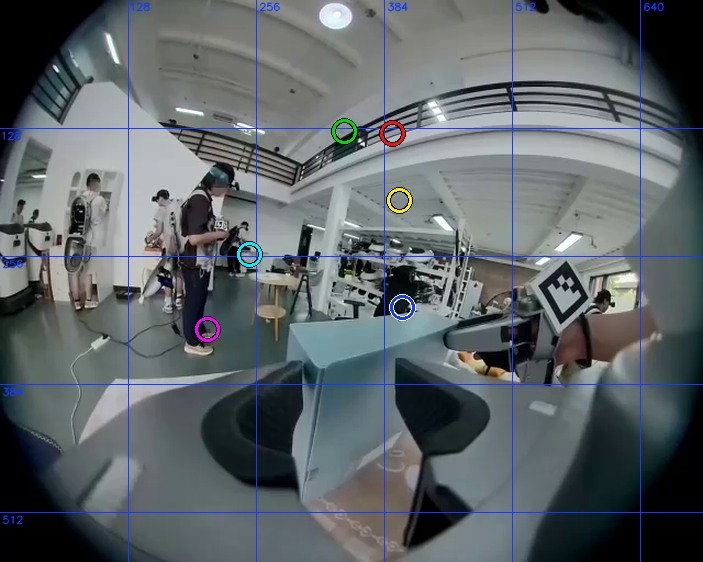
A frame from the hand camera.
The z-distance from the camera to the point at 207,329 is 1.43 metres.
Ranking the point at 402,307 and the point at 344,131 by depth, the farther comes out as the point at 344,131.
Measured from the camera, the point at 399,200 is 3.47 metres away.
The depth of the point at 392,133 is 2.31 metres.
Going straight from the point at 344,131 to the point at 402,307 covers 6.77 metres.
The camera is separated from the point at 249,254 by 4.68 metres.
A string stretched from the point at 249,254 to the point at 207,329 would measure 3.87 metres.
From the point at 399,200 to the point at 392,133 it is 1.44 metres.
